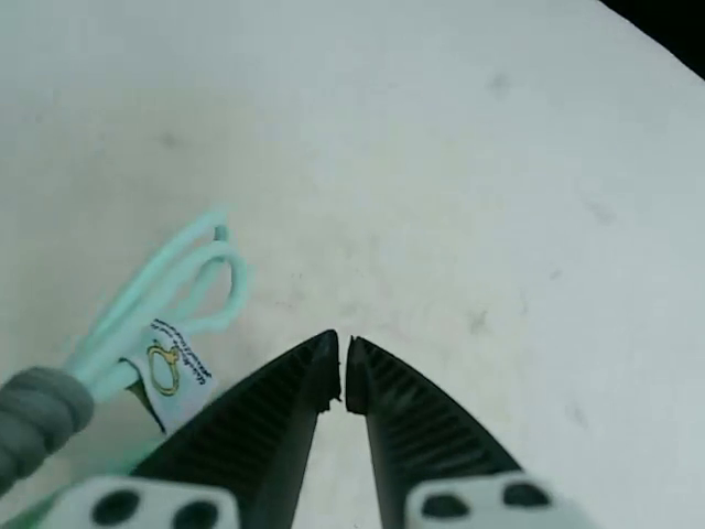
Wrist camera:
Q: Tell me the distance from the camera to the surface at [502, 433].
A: 12.3 inches
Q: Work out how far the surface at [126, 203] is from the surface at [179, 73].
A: 3.6 inches
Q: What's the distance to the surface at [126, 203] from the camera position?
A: 12.1 inches
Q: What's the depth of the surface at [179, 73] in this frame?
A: 12.8 inches
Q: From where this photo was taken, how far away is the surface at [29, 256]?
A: 11.7 inches
